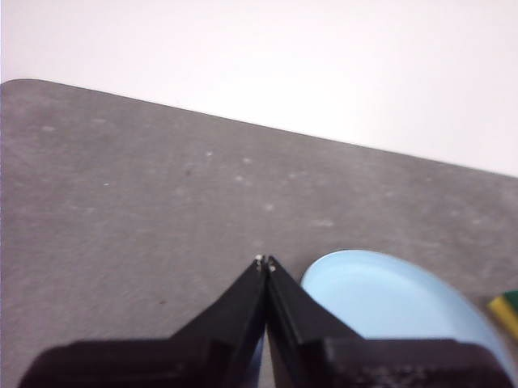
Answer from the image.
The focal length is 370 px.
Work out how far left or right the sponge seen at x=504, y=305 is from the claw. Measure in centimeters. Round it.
Right 28 cm

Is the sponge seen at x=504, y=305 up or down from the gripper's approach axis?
Down

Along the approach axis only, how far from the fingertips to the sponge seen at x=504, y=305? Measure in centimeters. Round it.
24 cm

